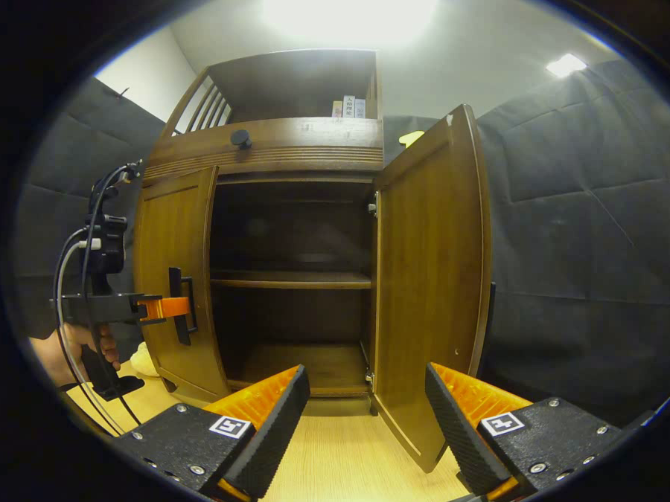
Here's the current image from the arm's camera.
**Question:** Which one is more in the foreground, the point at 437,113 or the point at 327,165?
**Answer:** point at 327,165

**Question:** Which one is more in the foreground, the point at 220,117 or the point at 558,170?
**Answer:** point at 558,170

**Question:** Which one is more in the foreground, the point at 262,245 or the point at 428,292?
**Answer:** point at 428,292

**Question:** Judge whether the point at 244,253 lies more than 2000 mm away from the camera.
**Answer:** No

